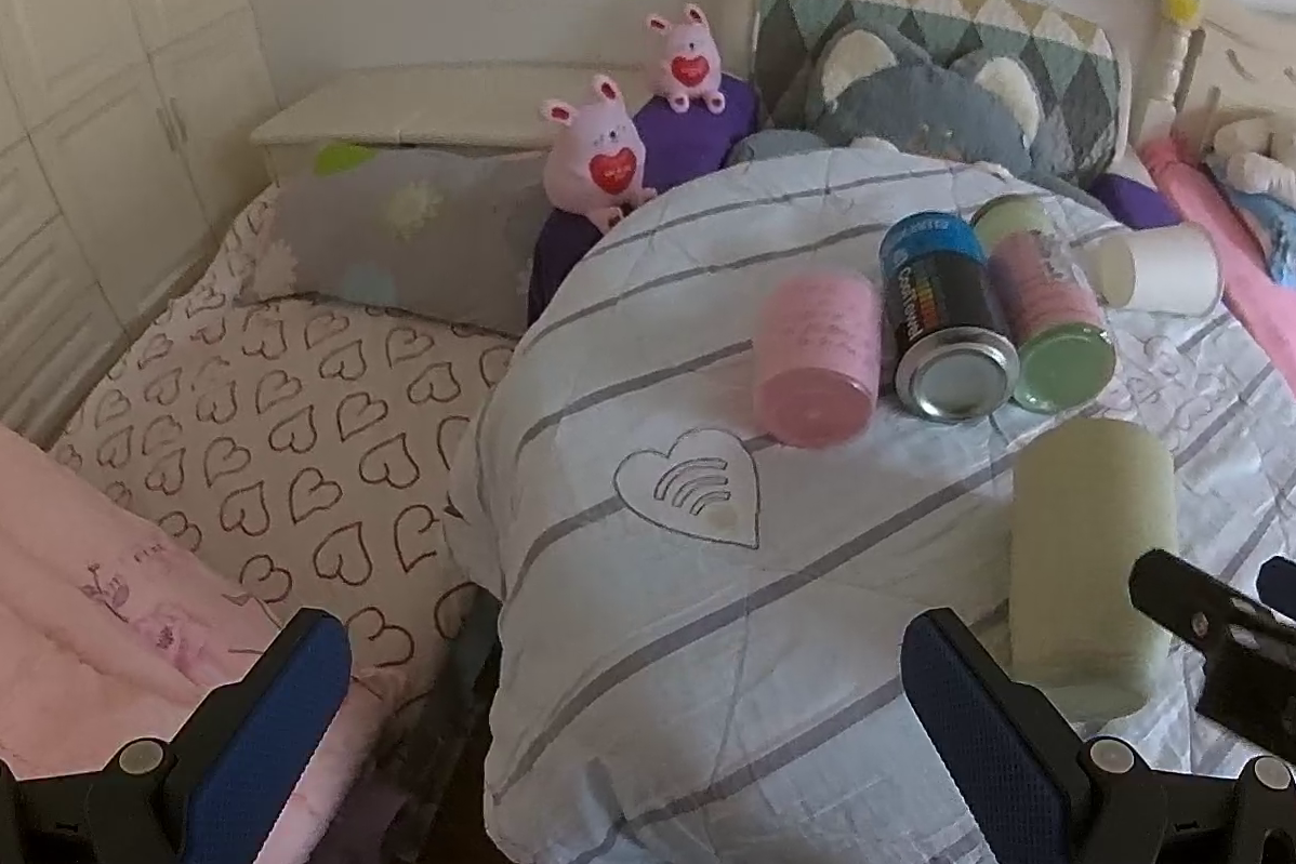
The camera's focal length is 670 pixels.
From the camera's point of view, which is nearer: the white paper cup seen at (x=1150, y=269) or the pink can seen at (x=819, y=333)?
The pink can.
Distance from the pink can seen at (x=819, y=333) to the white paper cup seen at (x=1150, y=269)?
0.286 m.
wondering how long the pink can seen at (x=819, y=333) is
0.084 m.
